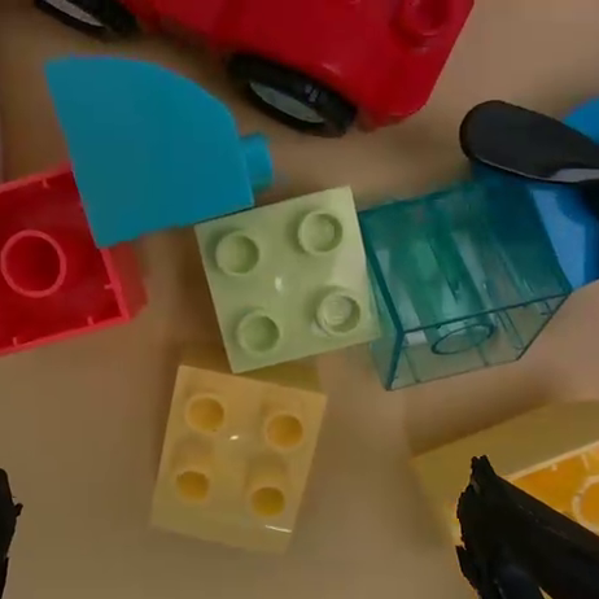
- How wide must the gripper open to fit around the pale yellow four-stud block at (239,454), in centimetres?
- The width of the pale yellow four-stud block at (239,454) is 3.2 centimetres.
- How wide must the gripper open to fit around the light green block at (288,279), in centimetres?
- The width of the light green block at (288,279) is 3.2 centimetres.
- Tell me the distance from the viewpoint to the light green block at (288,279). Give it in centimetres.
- In camera coordinates, the light green block at (288,279) has a depth of 10.2 centimetres.
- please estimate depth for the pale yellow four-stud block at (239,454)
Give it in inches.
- In camera coordinates, the pale yellow four-stud block at (239,454) has a depth of 4.3 inches.
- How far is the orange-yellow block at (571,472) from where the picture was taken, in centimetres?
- From the lens, the orange-yellow block at (571,472) is about 10.5 centimetres away.
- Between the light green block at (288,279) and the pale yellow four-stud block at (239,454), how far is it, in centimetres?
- Measured in 3D, the distance from the pale yellow four-stud block at (239,454) to the light green block at (288,279) is 3.9 centimetres.
